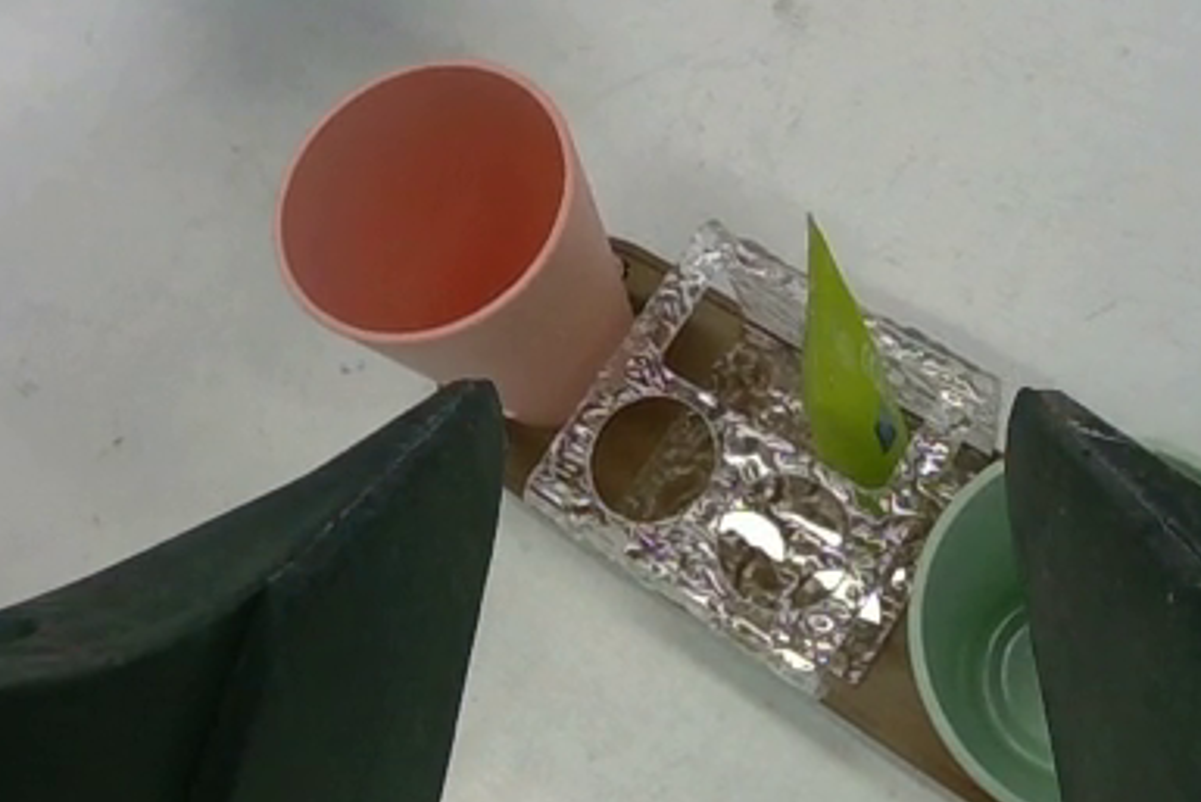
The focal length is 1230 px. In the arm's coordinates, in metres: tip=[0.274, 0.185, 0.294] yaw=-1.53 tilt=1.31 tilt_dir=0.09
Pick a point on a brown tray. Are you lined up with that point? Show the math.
Brown tray: pixel (887, 709)
Where the gripper would land if it went straight down: (893, 675)
Offset right in the image ≈ -0.002 m
Offset up in the image ≈ -0.010 m
Image right, in the arm's axes = (cos(yaw), sin(yaw)) = (cos(-1.53), sin(-1.53)) = (0.041, -0.999)
Image up, in the arm's axes = (-sin(yaw), cos(yaw)) = (0.999, 0.041)
Move = offset right × image right + offset up × image up = -0.002 × (0.041, -0.999) + (-0.010) × (0.999, 0.041) = (-0.010, 0.002) m
Goal = tip + move = (0.274, 0.185) + (-0.010, 0.002) = (0.264, 0.187) m
Length of the move = √((-0.010)² + 0.002²) = 0.010 m
Lined up (within 0.02 m)? 0.010 < 0.02, so yes
